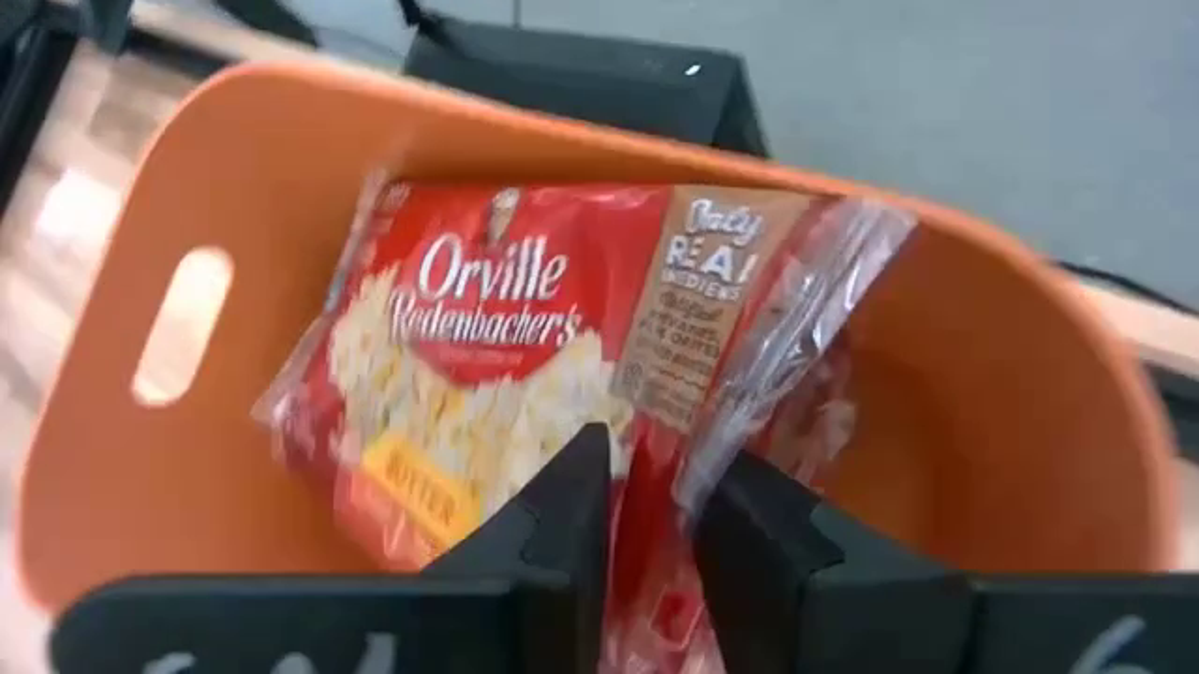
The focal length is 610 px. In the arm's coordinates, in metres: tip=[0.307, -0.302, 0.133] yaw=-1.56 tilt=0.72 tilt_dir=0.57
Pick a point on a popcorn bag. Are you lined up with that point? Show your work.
Popcorn bag: pixel (476, 356)
Where the gripper would land if it went straight down: (652, 443)
Offset right in the picture ≈ -0.054 m
Offset up in the picture ≈ 0.025 m
Picture right, in the arm's axes = (cos(yaw), sin(yaw)) = (cos(-1.56), sin(-1.56)) = (0.011, -1.000)
Picture up, in the arm's axes = (-sin(yaw), cos(yaw)) = (1.000, 0.011)
Move = offset right · picture right + offset up · picture up = -0.054 · (0.011, -1.000) + 0.025 · (1.000, 0.011) = (0.024, 0.054) m
Target = tip + move = (0.307, -0.302) + (0.024, 0.054) = (0.331, -0.248) m
Distance to move = √(0.024² + 0.054²) = 0.059 m
Lined up (within 0.02 m)? 0.059 ≥ 0.02, so no
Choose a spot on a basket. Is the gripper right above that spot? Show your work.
Basket: pixel (169, 244)
Where the gripper would land if it went straight down: (652, 443)
Offset right in the picture ≈ -0.181 m
Offset up in the picture ≈ 0.074 m
Picture right, in the arm's axes = (cos(yaw), sin(yaw)) = (cos(-1.56), sin(-1.56)) = (0.011, -1.000)
Picture up, in the arm's axes = (-sin(yaw), cos(yaw)) = (1.000, 0.011)
Move = offset right · picture right + offset up · picture up = -0.181 · (0.011, -1.000) + 0.074 · (1.000, 0.011) = (0.072, 0.182) m
Target = tip + move = (0.307, -0.302) + (0.072, 0.182) = (0.379, -0.120) m
Distance to move = √(0.072² + 0.182²) = 0.196 m
Lined up (within 0.02 m)? 0.196 ≥ 0.02, so no
